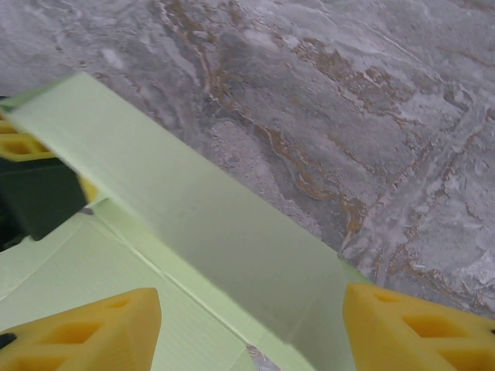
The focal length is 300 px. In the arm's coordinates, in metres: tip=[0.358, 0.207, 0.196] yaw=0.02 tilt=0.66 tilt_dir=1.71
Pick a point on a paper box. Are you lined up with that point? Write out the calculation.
Paper box: pixel (246, 282)
Spot straight below the gripper: (253, 297)
Gap right in the image ≈ -0.002 m
Gap up in the image ≈ 0.005 m
Image right, in the arm's axes = (cos(yaw), sin(yaw)) = (cos(0.02), sin(0.02)) = (1.000, 0.020)
Image up, in the arm's axes = (-sin(yaw), cos(yaw)) = (-0.020, 1.000)
Move = gap right × image right + gap up × image up = -0.002 × (1.000, 0.020) + 0.005 × (-0.020, 1.000) = (-0.002, 0.005) m
New position = tip + move = (0.358, 0.207) + (-0.002, 0.005) = (0.356, 0.212) m
Distance to move = √((-0.002)² + 0.005²) = 0.005 m
Lined up (within 0.02 m)? 0.005 < 0.02, so yes
